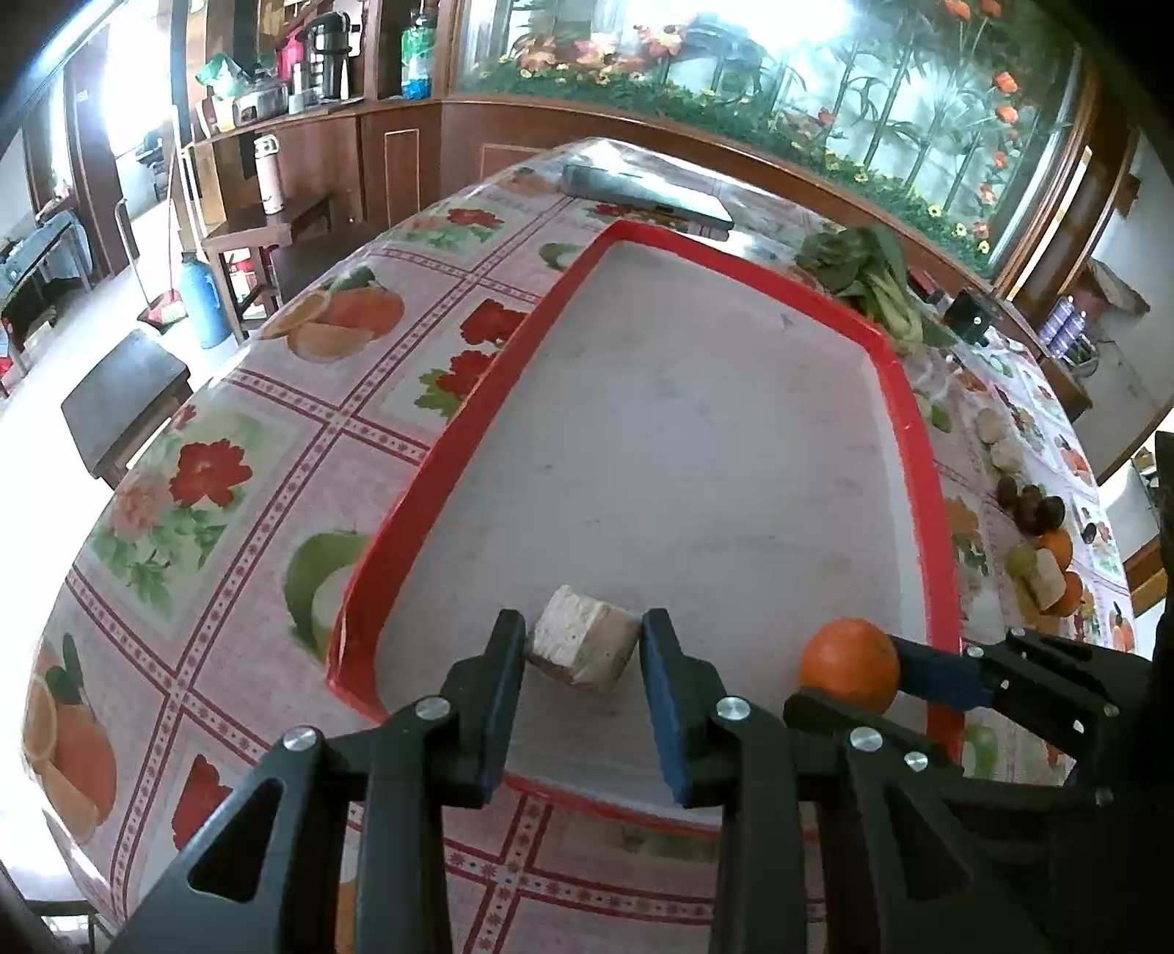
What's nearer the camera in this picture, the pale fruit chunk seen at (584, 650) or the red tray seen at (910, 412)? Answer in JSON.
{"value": "pale fruit chunk"}
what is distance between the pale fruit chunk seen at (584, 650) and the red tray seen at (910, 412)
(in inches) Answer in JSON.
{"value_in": 8.9}
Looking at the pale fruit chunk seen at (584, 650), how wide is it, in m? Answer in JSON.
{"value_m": 0.025}
